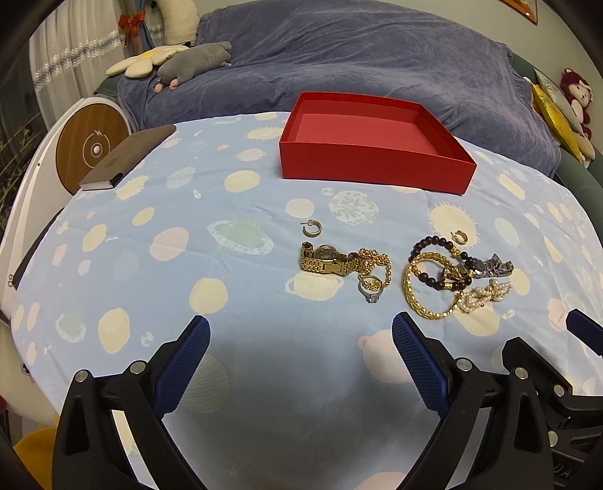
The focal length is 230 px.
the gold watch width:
22 millimeters
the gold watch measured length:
48 millimeters
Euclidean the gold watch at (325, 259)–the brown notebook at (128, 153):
442 millimeters
